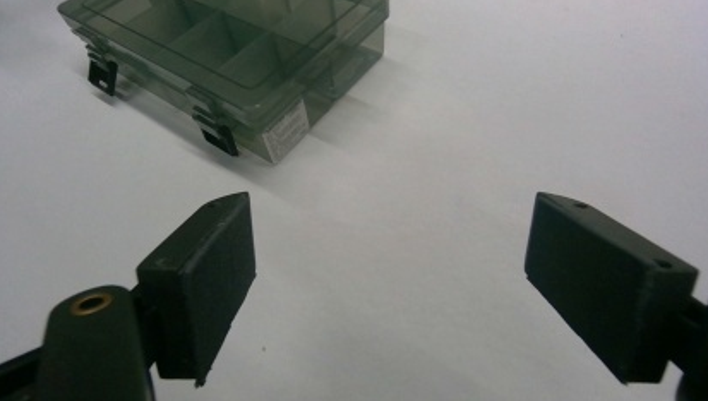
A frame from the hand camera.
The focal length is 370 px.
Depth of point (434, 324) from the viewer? 178 millimetres
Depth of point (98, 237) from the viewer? 218 millimetres
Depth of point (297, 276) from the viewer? 196 millimetres
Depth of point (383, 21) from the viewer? 247 millimetres
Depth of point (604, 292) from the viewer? 74 millimetres
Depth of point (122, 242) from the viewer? 215 millimetres
